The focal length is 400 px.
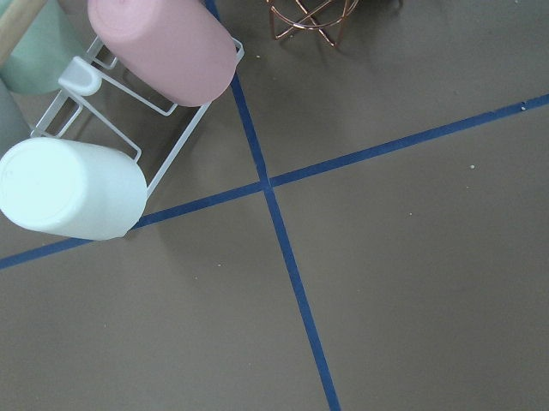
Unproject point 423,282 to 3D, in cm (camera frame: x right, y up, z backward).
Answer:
(14.2, -7.2, -38.0)

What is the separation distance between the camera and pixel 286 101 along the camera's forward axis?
393mm

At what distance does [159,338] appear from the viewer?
384mm

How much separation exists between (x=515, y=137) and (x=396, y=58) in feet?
0.454

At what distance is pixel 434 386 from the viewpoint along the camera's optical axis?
375 millimetres

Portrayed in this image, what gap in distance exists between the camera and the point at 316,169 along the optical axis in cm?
38.8

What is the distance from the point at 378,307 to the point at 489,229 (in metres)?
0.130

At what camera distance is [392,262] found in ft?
1.251

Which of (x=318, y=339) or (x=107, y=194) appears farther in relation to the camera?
(x=318, y=339)

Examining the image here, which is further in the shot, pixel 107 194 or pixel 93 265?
pixel 93 265

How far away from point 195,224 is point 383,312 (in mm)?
200

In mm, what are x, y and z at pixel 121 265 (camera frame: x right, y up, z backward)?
(-149, -56, -388)

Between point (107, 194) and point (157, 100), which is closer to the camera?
point (107, 194)

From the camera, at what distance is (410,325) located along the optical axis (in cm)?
37.8

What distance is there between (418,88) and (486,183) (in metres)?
0.114

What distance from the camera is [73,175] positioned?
23.2cm

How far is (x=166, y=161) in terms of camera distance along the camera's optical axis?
1.250 ft

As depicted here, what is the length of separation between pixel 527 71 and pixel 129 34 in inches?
14.46

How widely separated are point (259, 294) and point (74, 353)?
0.189 metres

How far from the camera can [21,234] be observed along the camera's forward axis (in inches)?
15.47

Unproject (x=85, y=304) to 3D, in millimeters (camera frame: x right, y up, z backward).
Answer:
(-184, -95, -387)
